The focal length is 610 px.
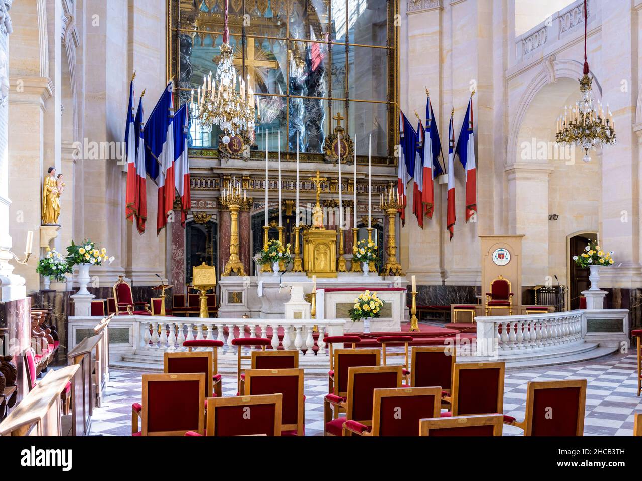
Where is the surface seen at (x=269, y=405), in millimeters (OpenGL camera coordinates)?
(-289, -927, -3407)

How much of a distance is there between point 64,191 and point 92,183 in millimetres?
1928

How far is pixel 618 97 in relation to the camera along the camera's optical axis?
12.6 meters

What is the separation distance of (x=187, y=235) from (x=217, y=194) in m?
1.44

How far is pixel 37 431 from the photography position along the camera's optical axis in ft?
8.50

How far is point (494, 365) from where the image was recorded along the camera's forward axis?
465cm

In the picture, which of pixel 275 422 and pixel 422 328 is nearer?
pixel 275 422

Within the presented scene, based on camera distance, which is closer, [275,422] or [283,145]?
[275,422]

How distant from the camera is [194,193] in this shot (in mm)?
17136

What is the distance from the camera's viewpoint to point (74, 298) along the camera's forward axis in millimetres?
9816

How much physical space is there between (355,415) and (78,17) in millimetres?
12648

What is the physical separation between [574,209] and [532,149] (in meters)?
2.58

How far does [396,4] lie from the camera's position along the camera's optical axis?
1918 cm

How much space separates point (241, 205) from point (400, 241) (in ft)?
16.4

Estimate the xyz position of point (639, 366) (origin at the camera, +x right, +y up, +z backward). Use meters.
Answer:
(3.88, -1.54, -7.37)

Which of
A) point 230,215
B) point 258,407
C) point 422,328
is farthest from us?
point 230,215

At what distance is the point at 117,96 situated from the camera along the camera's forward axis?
50.1 ft

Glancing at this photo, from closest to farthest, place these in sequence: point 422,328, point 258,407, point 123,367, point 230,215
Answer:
point 258,407
point 123,367
point 422,328
point 230,215

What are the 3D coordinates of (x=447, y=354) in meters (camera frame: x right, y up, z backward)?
(1.22, -1.11, -5.84)

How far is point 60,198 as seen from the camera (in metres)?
12.3

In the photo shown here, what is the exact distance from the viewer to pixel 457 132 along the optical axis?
56.6 feet

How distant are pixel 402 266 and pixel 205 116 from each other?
28.1 ft
